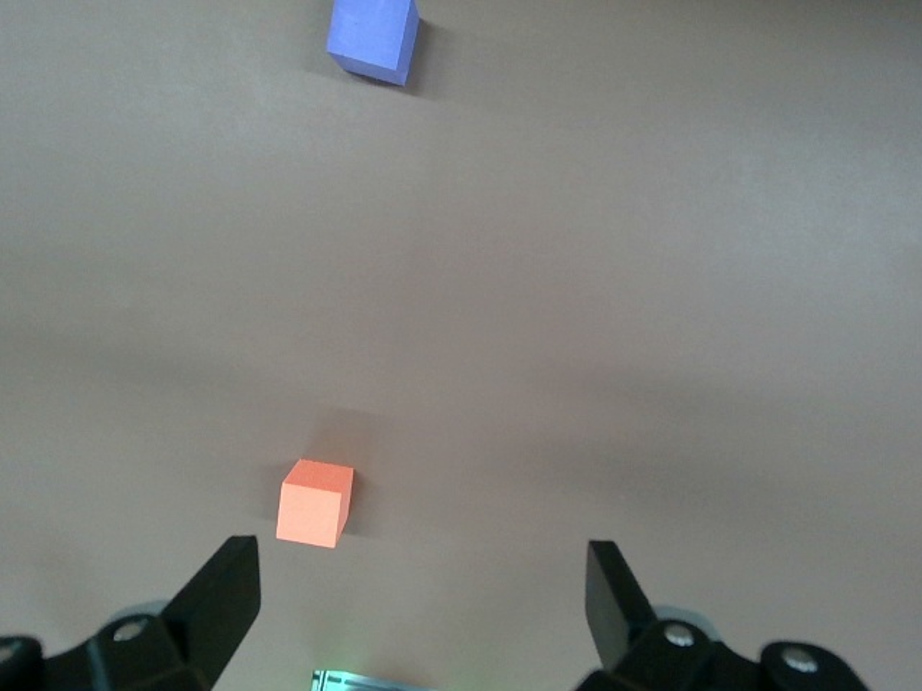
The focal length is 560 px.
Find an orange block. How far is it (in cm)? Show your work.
Position in the image: (314, 488)
Opposite edges: (307, 543), (321, 463)
Apparent size = sqrt((321 - 307)^2 + (543 - 463)^2) = 81 px
Real size: about 8.3 cm
Distance = focal length * real size / apparent size = 560 * 8.3 / 81 = 57.4 cm
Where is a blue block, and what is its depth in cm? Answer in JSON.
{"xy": [372, 32], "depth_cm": 44.8}
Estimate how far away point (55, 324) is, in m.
0.572
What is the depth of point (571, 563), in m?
0.632
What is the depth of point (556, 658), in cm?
66.4
